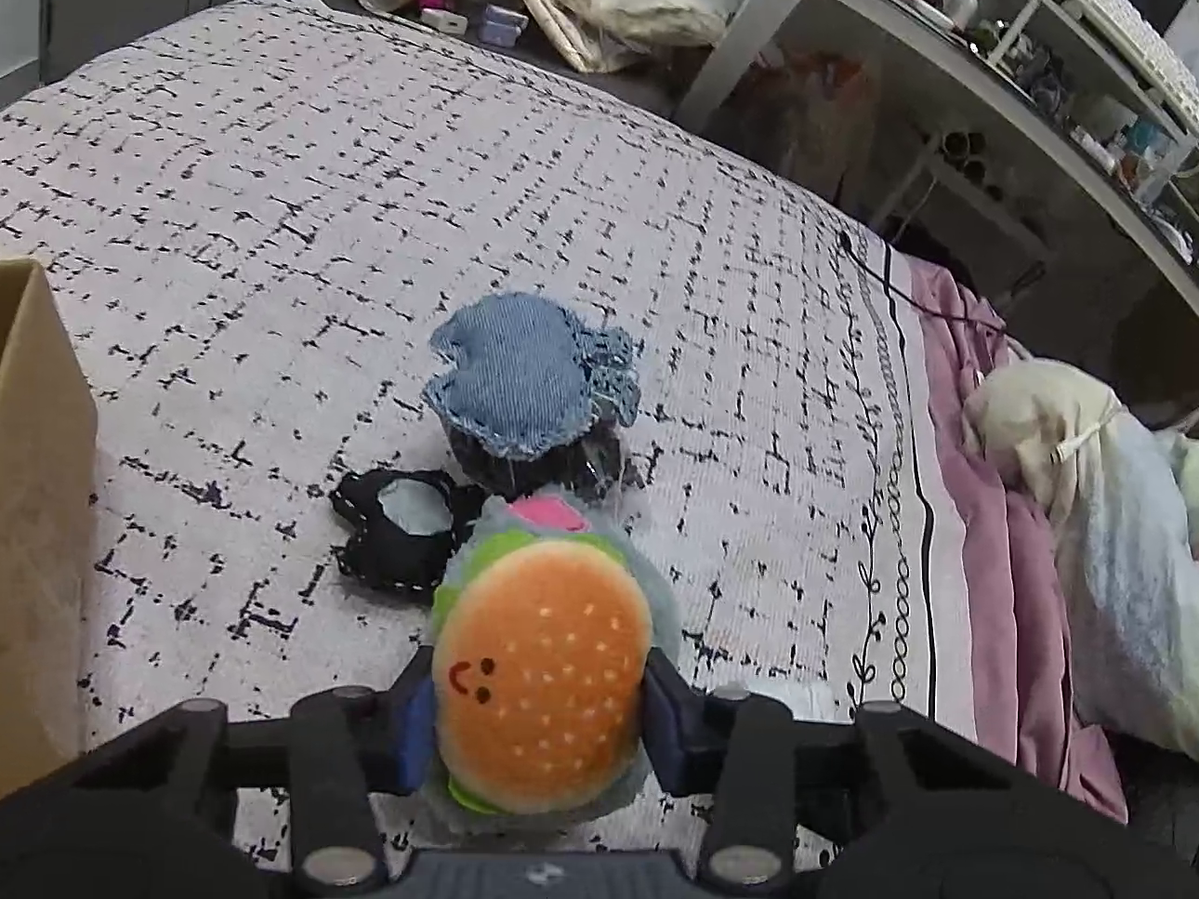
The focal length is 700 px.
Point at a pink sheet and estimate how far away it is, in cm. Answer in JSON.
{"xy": [1017, 610], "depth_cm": 33.3}
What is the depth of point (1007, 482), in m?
0.407
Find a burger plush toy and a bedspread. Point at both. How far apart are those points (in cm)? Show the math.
Burger plush toy: at (547, 614), depth ≈ 12.5 cm
Bedspread: at (258, 199), depth ≈ 33.7 cm
Gap in the image plane ≈ 24.6 cm
Depth gap = 33.7 - 12.5 = 21.2 cm
Straight-line distance = √(gap in the image plane² + depth gap²) = √(24.6² + 21.2²) = 32.5 cm
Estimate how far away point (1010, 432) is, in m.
0.405
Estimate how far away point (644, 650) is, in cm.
13.1
